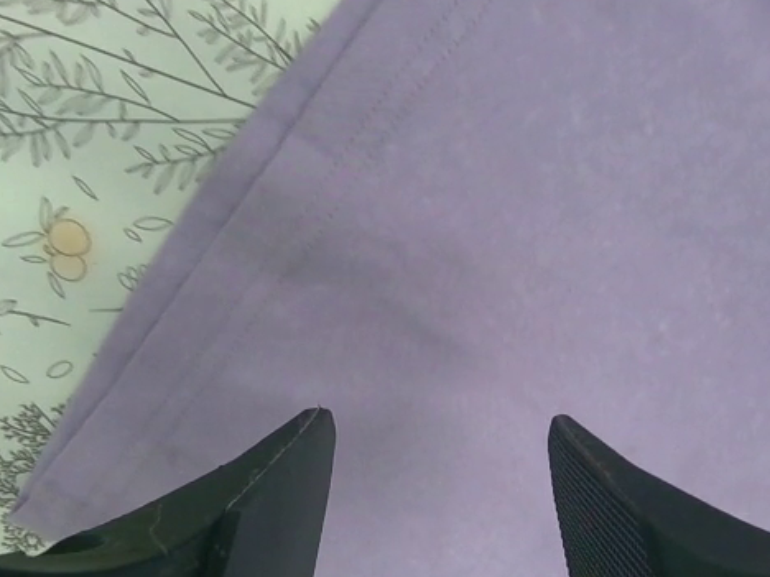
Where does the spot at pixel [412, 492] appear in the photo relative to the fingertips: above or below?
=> below
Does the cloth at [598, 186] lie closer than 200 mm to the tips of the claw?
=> yes
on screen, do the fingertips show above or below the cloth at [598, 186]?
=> below
